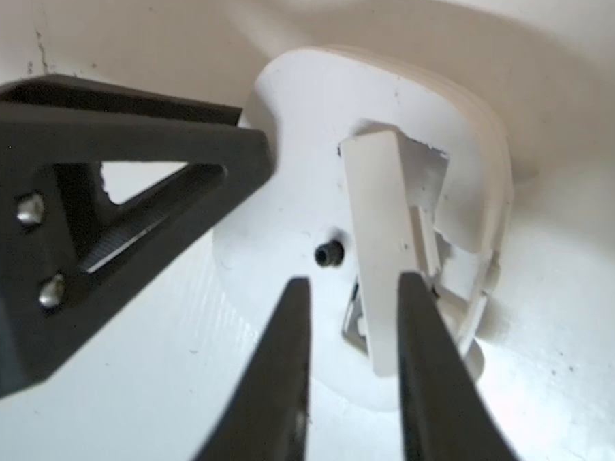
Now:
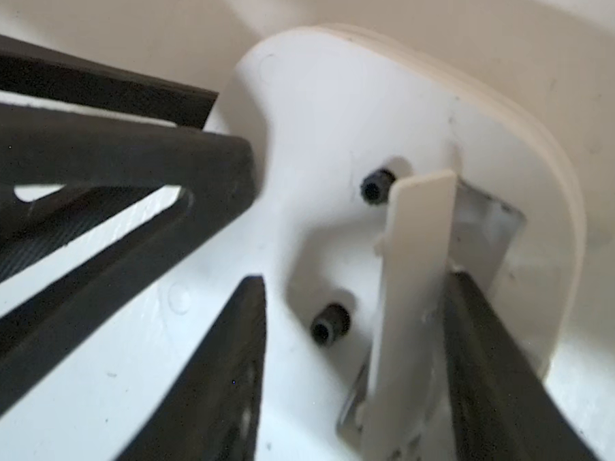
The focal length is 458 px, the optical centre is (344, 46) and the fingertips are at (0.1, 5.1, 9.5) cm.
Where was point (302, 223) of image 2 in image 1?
[306, 187]
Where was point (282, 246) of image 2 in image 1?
[294, 206]
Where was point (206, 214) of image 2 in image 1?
[238, 183]
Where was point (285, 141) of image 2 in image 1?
[289, 130]
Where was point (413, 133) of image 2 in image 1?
[372, 109]
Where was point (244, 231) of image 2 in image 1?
[267, 198]
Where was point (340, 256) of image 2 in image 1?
[333, 206]
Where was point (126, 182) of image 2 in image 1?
[183, 161]
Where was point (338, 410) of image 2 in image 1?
[342, 318]
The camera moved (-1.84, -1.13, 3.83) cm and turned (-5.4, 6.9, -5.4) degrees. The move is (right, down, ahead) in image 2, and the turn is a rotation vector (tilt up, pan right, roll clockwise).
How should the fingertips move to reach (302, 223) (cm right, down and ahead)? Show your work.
In image 1: (306, 187)
Lens distortion: small
With the camera's turn undone = (306, 187) rotated by (5.4, -6.9, 5.4) degrees = (240, 136)
Shift in y = 136 - 223 = -87 px
Pixels from centre = 136 - 46 = 90 px
Depth = (focal length · move down - pixels from centre · move ahead) / shift = (458 · (-1.13) - 90 · 3.83) / (-87) = (-517.54 - 344.7) / (-87) = -862.24 / (-87) = 9.9 cm
Right of the camera ≈ -0.9 cm
Down from the camera ≈ 3.6 cm
From the fingertips = (right, down, depth) - fingertips = (-0.9, 3.6, 9.9) - (0.1, 5.1, 9.5) = (-1.0, -1.5, 0.4) cm
Would closing now pinch that exact spot? maybe
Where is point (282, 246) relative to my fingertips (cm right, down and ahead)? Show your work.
In image 1: (294, 206)
Lens distortion: small
With the camera's turn undone = (294, 206) rotated by (5.4, -6.9, 5.4) degrees = (226, 154)
Shift in y = 154 - 246 = -92 px
Pixels from centre = 154 - 46 = 108 px
Depth = (focal length · move down - pixels from centre · move ahead) / shift = (458 · (-1.13) - 108 · 3.83) / (-92) = (-517.54 - 413.64) / (-92) = -931.18 / (-92) = 10.1 cm
Right of the camera ≈ -1.4 cm
Down from the camera ≈ 4.1 cm
From the fingertips = (right, down, depth) - fingertips = (-1.4, 4.1, 10.1) - (0.1, 5.1, 9.5) = (-1.5, -1.0, 0.6) cm
Would closing now pinch that exact spot? maybe
